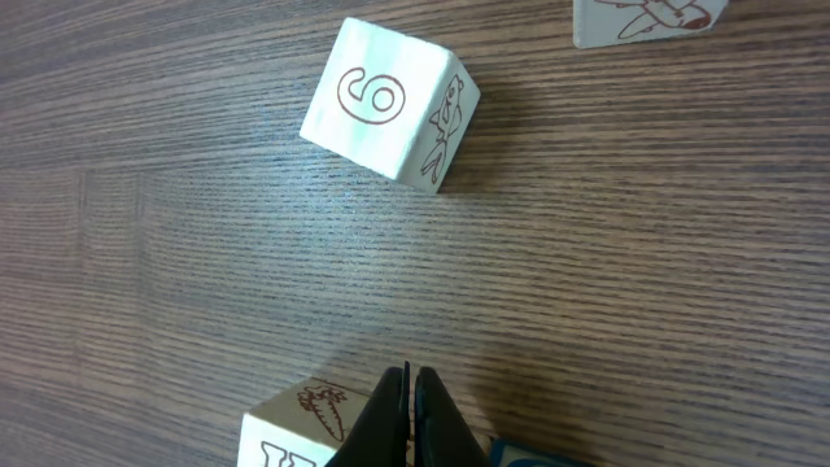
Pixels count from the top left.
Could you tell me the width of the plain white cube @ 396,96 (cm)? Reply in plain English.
Probably around 3.8 cm.
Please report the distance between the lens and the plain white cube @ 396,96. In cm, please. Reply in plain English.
Close to 9.2 cm.
